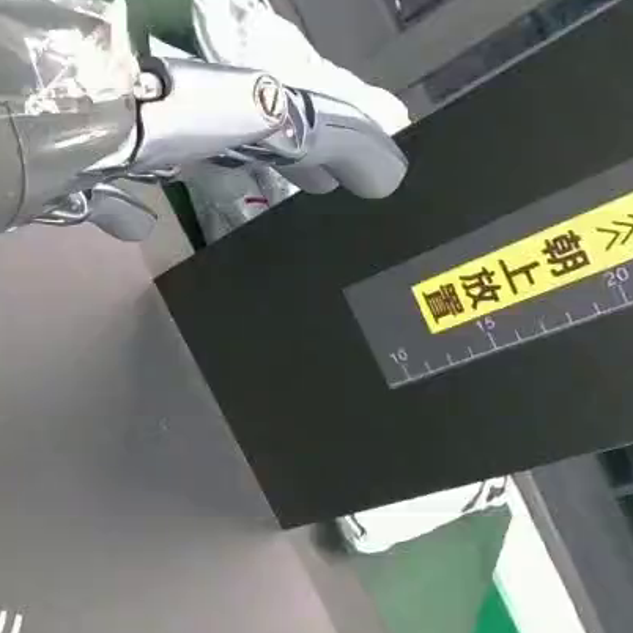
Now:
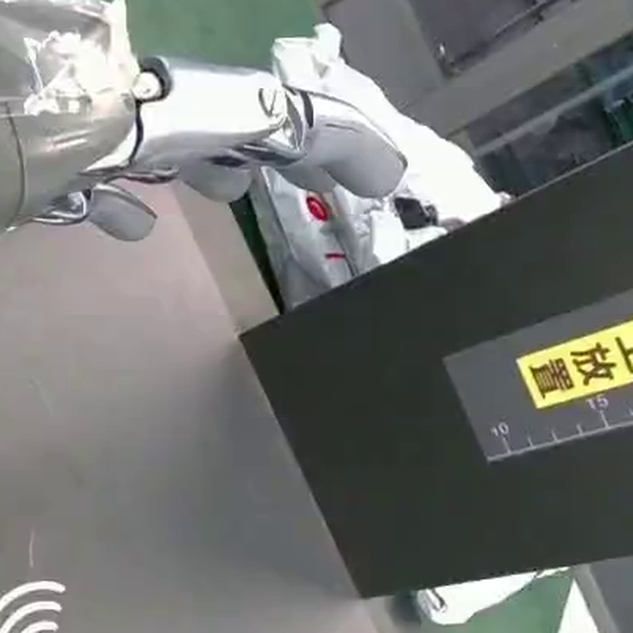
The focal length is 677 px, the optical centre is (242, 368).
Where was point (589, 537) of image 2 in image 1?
[485, 455]
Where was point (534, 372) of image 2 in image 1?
[427, 298]
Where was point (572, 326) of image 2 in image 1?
[459, 252]
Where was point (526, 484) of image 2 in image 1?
[426, 408]
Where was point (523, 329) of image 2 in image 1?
[416, 257]
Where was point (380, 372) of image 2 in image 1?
[287, 308]
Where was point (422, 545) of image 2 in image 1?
[336, 474]
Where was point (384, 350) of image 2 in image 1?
[290, 286]
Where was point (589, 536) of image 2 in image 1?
[485, 454]
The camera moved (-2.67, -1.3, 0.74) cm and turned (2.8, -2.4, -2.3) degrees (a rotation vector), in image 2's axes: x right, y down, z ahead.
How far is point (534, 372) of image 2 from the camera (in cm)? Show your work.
Match in image 1: (427, 298)
Lens distortion: small
With the camera's turn undone = (427, 298) rotated by (-2.8, 2.4, 2.3) degrees = (459, 339)
Disparity in x = 459 - 534 = -75 px
Pixels from centre = 459 - 242 = 217 px
Depth = (focal length · move right - pixels from centre · move ahead) / disparity = (677 · (-2.67) - 217 · 0.74) / (-75) = (-1807.59 - 160.58) / (-75) = -1968.17 / (-75) = 26.2 cm
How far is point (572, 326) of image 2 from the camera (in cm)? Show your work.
Match in image 1: (459, 252)
Lens distortion: small
With the camera's turn undone = (459, 252) rotated by (-2.8, 2.4, 2.3) degrees = (493, 294)
Disparity in x = 493 - 572 = -79 px
Pixels from centre = 493 - 242 = 251 px
Depth = (focal length · move right - pixels from centre · move ahead) / disparity = (677 · (-2.67) - 251 · 0.74) / (-79) = (-1807.59 - 185.74) / (-79) = -1993.33 / (-79) = 25.2 cm
